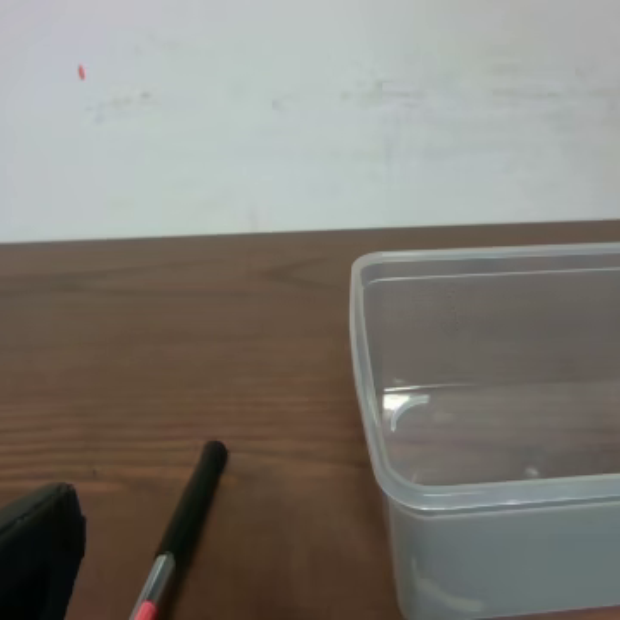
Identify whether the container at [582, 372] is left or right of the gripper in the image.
right
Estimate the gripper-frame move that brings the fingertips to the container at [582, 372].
right by 140 mm / down by 141 mm / forward by 265 mm
